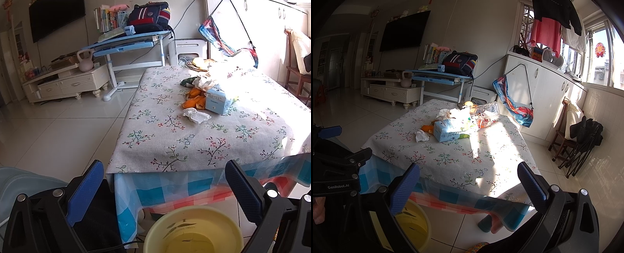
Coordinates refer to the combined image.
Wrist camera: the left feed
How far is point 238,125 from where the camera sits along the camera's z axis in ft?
0.856

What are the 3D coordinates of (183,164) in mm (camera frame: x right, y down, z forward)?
(46, 64, 245)

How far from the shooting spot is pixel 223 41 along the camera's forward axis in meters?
1.067

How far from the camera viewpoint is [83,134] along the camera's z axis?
1070 millimetres

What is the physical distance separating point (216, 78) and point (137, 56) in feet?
4.612

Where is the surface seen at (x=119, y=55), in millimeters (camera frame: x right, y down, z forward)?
(-430, -812, 1579)

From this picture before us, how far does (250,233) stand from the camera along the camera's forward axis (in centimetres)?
37.2

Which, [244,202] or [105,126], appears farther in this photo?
[105,126]

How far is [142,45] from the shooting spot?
106.0cm

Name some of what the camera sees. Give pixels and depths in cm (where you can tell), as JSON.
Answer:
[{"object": "yellow basin", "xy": [193, 241], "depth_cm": 38.7}, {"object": "light blue carton", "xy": [218, 102], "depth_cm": 27.6}, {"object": "pale blue seat", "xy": [5, 187]}, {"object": "table", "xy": [188, 156], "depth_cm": 24.0}, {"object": "crumpled white tissue", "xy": [196, 116], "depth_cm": 27.5}, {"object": "blue desk", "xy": [127, 43], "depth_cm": 107.9}]

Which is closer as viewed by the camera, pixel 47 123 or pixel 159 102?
pixel 159 102

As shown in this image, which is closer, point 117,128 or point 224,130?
point 224,130

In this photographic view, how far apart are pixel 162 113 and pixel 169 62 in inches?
47.51

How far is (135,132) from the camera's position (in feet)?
0.930

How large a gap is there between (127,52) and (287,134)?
1.694 meters

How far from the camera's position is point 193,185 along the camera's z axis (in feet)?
0.981

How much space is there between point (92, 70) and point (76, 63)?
208mm

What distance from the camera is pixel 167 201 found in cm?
32.1
